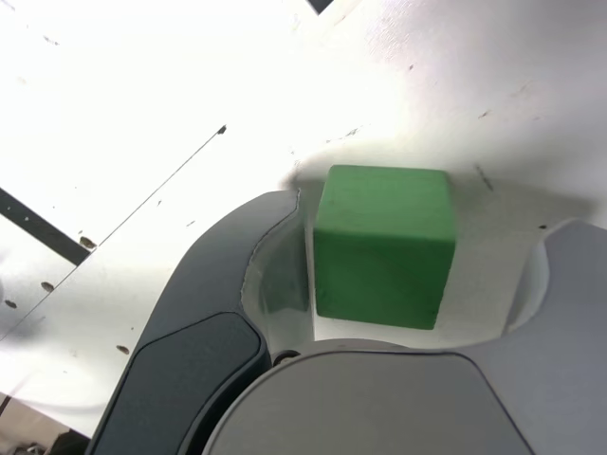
(1) how wide the green cube is? Give it in centimeters. Tell me briefly.
Solution: The physical width of the green cube comes out to 3.9 centimetres.
